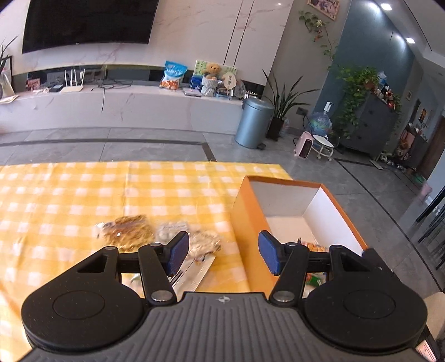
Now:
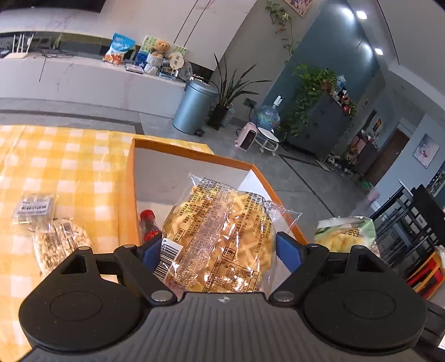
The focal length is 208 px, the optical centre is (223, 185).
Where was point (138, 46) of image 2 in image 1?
[191, 71]
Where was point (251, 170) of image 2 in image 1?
[320, 188]
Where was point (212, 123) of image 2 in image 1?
[271, 136]
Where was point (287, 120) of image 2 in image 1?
[339, 124]
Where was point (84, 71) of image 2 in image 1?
[145, 100]
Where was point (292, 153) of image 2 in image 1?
[347, 156]
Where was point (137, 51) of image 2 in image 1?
[190, 75]
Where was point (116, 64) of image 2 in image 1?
[174, 90]
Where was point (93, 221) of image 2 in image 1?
[217, 233]
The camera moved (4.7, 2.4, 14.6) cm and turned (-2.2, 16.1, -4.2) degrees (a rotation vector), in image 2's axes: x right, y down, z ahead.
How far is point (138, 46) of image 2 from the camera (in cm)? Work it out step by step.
Match in image 1: (191, 71)
Lens distortion: too large to triangulate
Estimated depth ≈ 127.2 cm
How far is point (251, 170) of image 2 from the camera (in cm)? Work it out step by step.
Match in image 1: (320, 188)
Lens distortion: too large to triangulate
Estimated depth ≈ 35.5 cm
